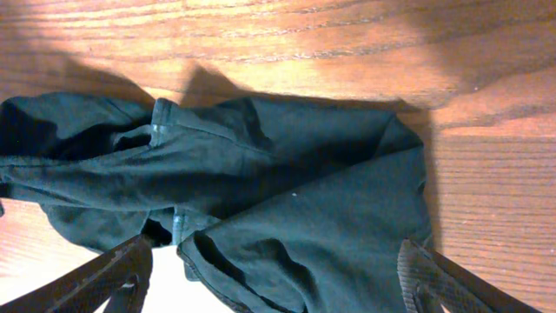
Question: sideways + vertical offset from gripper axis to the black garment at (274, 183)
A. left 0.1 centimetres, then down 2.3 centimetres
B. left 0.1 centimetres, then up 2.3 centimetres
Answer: A

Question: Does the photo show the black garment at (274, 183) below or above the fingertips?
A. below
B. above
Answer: B

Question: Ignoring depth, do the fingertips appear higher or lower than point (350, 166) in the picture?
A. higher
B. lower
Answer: B

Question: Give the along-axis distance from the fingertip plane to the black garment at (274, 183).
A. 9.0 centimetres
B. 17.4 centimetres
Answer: A

